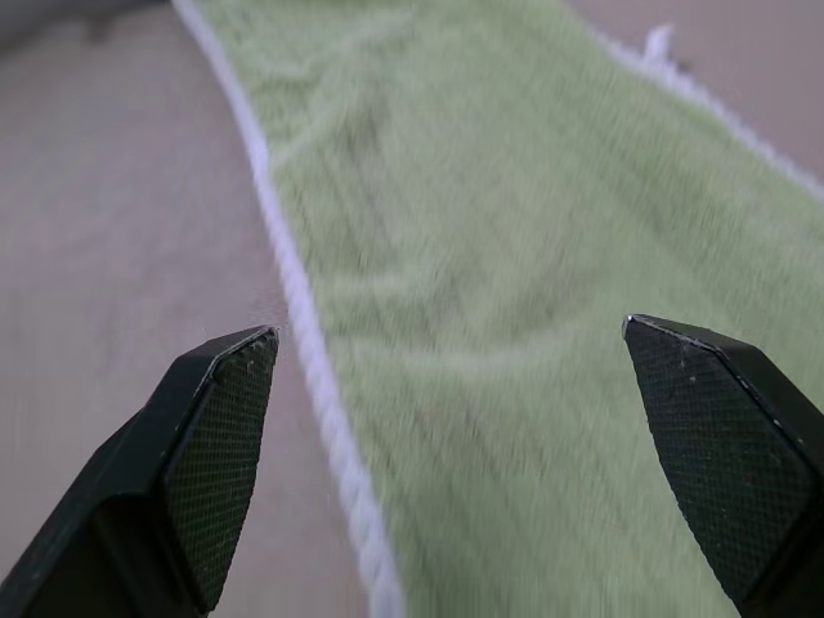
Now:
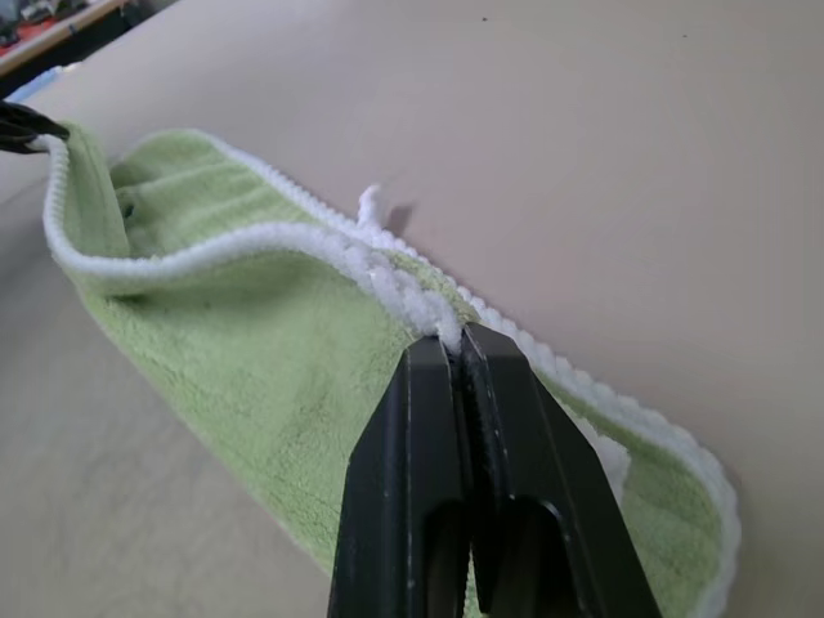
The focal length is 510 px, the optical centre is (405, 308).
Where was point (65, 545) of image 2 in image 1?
[99, 332]
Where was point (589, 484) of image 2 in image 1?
on the gripper
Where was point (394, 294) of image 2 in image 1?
moved
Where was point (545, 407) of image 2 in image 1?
on the gripper
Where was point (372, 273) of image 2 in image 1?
moved
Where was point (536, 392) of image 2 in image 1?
on the gripper
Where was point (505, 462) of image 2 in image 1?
on the gripper
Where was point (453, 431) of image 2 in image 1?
on the gripper
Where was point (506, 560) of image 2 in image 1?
on the gripper
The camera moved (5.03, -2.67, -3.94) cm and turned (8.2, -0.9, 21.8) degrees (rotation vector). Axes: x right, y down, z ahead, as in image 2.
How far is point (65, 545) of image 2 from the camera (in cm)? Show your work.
In image 1: (99, 332)
Lens distortion: small
With the camera's turn undone = (99, 332) rotated by (-8.2, 0.9, -21.8) degrees = (145, 518)
Disparity in x = 145 - 65 = 80 px
Pixels from centre = 145 - 405 = -260 px
Depth = (focal length × move right - pixels from centre × move ahead) / disparity = (510 × 5.03 - (-260) × (-3.94)) / 80 = (2565.3 - 1024.4) / 80 = 1540.9 / 80 = 19.3 cm
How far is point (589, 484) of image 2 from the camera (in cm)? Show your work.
In image 1: it moves with the camera, so can't triangulate
Estimated depth ≈ 6.1 cm
